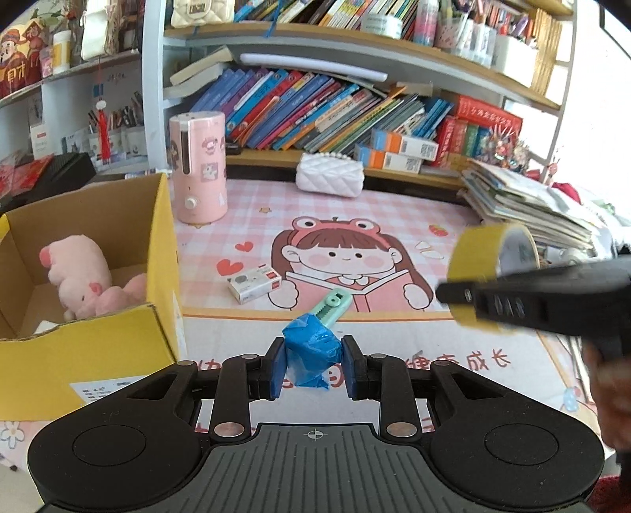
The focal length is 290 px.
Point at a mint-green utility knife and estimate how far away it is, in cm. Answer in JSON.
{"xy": [333, 306], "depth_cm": 29.4}
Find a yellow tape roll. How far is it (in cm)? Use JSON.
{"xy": [478, 256], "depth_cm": 17.5}
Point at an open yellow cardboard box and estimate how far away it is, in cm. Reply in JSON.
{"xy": [118, 343], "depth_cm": 14.1}
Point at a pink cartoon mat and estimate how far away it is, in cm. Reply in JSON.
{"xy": [394, 208], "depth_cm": 53.6}
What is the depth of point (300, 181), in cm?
51.5
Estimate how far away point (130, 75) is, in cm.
61.1
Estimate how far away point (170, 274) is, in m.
0.237
